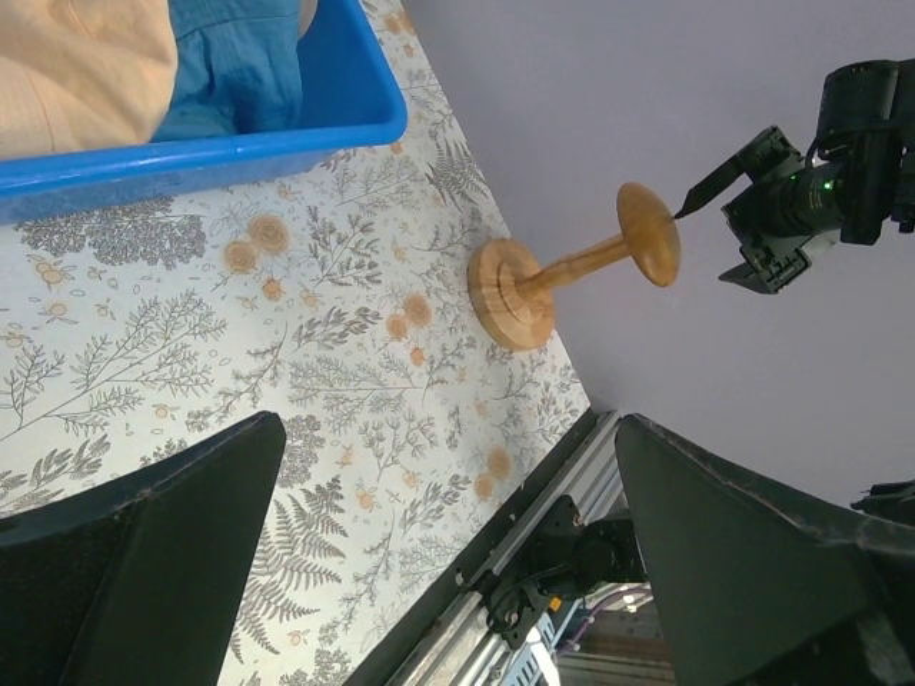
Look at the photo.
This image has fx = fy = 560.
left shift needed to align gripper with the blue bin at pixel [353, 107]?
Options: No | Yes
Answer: Yes
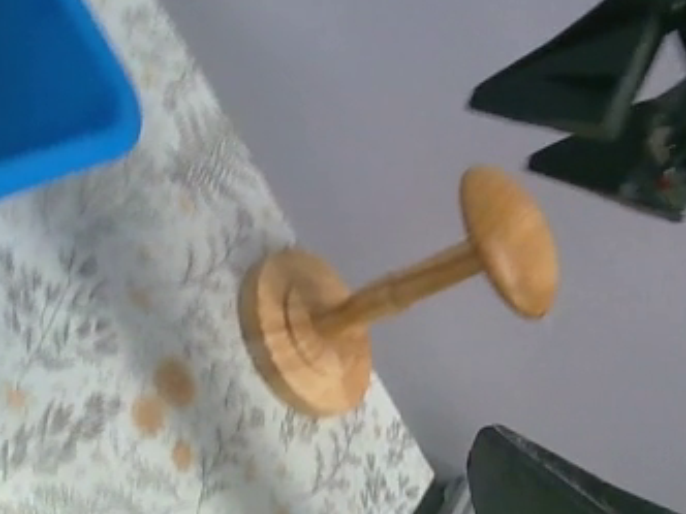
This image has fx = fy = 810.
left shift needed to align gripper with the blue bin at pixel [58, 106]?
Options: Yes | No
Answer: Yes
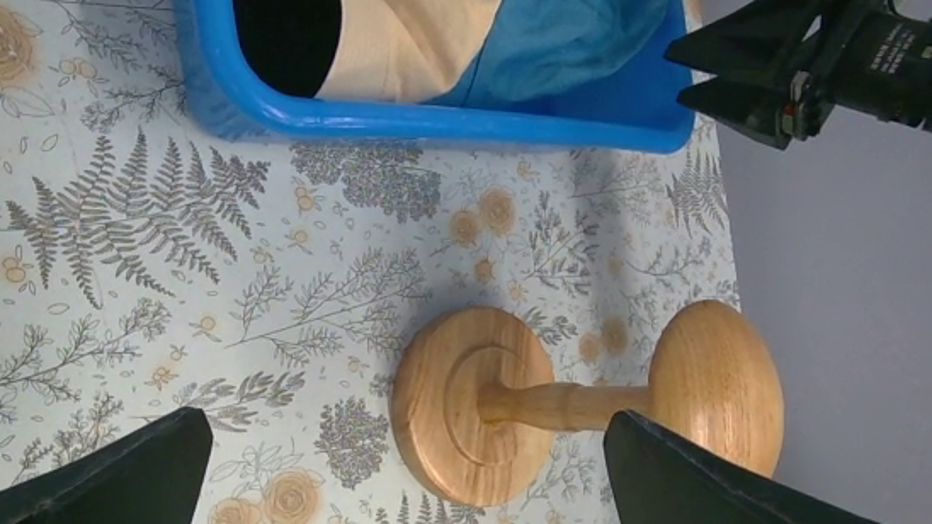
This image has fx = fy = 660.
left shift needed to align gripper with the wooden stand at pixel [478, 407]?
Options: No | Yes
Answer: No
